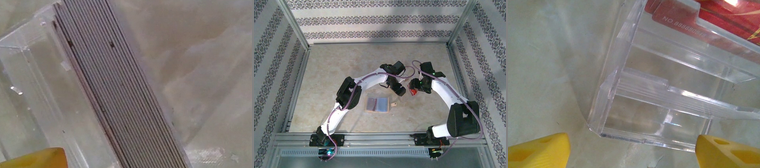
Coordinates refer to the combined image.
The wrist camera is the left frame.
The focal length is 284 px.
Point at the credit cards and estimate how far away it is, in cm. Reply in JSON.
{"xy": [128, 110], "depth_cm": 9.2}
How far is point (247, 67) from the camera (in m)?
0.16
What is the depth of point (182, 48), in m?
0.17
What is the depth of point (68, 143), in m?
0.19
